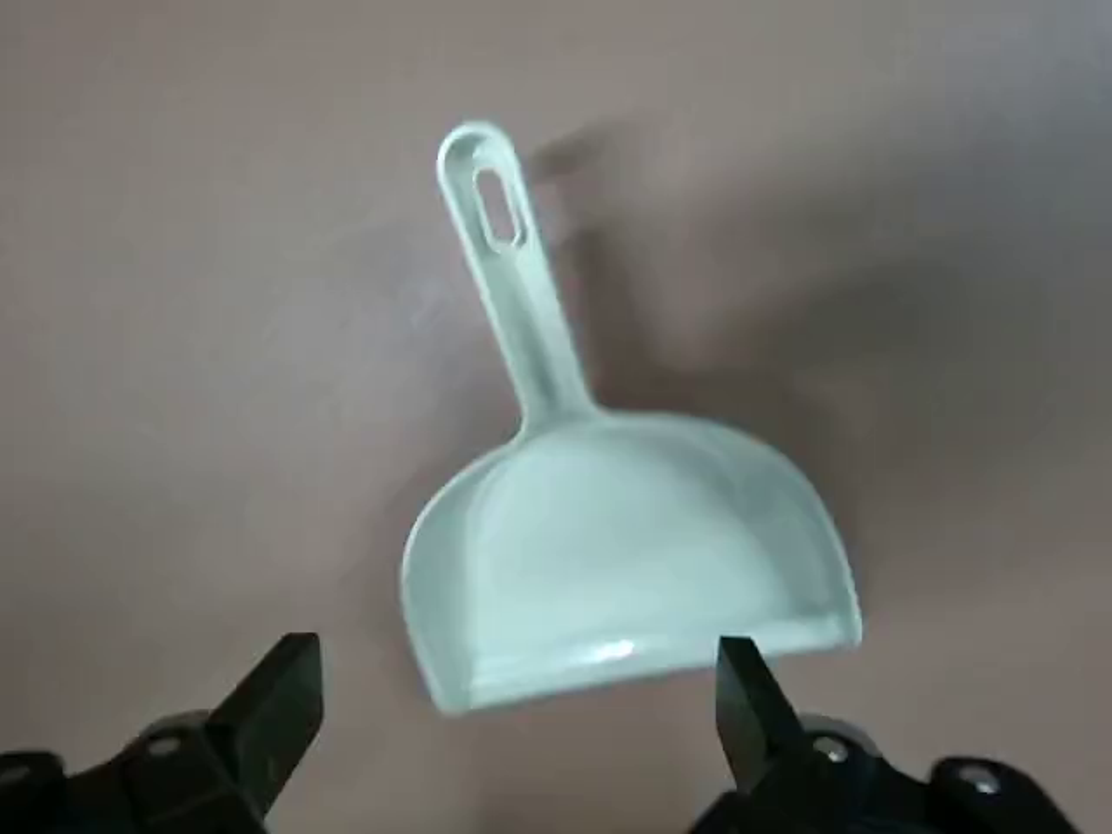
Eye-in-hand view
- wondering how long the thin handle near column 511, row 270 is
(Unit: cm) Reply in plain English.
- About 14.6 cm, I think.
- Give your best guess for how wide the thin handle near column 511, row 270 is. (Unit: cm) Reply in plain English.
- Around 3.4 cm, I'd say.
